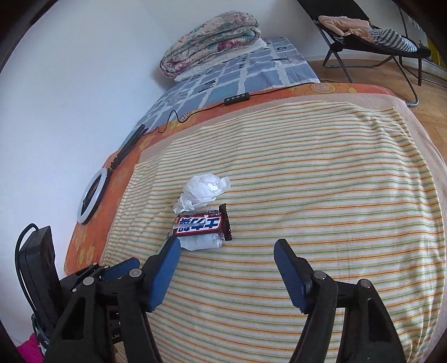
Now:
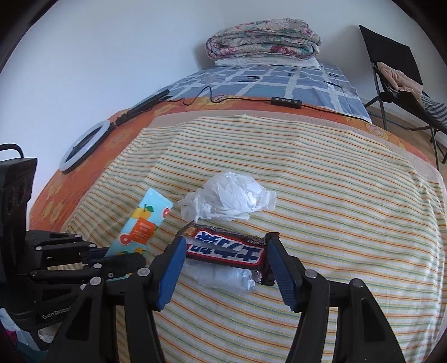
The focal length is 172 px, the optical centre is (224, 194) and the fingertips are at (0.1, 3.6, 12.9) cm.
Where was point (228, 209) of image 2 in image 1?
[200, 199]
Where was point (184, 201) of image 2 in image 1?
[175, 204]
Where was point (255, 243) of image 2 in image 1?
[215, 214]
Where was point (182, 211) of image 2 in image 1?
[174, 212]
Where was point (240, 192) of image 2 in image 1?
[203, 185]
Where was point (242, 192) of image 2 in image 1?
[203, 185]
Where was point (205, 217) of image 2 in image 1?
[189, 209]
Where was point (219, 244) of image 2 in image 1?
[192, 222]
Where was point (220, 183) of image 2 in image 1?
[189, 184]
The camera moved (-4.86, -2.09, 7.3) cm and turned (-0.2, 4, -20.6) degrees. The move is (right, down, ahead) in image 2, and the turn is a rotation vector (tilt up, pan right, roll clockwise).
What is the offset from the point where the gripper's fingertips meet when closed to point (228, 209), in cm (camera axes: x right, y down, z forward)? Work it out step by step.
Same point in image 1: (200, 199)
Lens distortion: small
Without the rotation = (200, 199) rotated by (0.2, -4, 20.6) degrees = (188, 187)
Shift in x = 188 − 228 = -40 px
Pixels from centre = 188 − 224 = -36 px
Depth = (focal length × move right − pixels from centre × move ahead) ÷ shift = (172 × (-4.86) − (-36) × 7.3) ÷ (-40) = (-835.92 − (-262.8)) ÷ (-40) = -573.12 ÷ (-40) = 14.3 cm
Right of the camera = (x − centre x) × depth ÷ focal length = (228 − 224) × 14.3 ÷ 172 = 0.3 cm
Down from the camera = (y − centre y) × depth ÷ focal length = (209 − 194) × 14.3 ÷ 172 = 1.2 cm
Offset = (right, down, depth) − fingertips = (0.3, 1.2, 14.3) − (0.1, 3.6, 12.9) = (0.2, -2.4, 1.4) cm
Would closing now pinch that exact spot? no
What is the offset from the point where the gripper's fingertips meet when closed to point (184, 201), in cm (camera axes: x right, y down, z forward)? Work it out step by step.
Same point in image 1: (175, 204)
Lens distortion: too large to triangulate
Estimated depth ≈ 16.4 cm
Right of the camera = (x − centre x) × depth ÷ focal length = (184 − 224) × 16.4 ÷ 172 = -3.8 cm
Down from the camera = (y − centre y) × depth ÷ focal length = (201 − 194) × 16.4 ÷ 172 = 0.7 cm
Offset = (right, down, depth) − fingertips = (-3.8, 0.7, 16.4) − (0.1, 3.6, 12.9) = (-3.9, -2.9, 3.5) cm
Would closing now pinch that exact spot? no
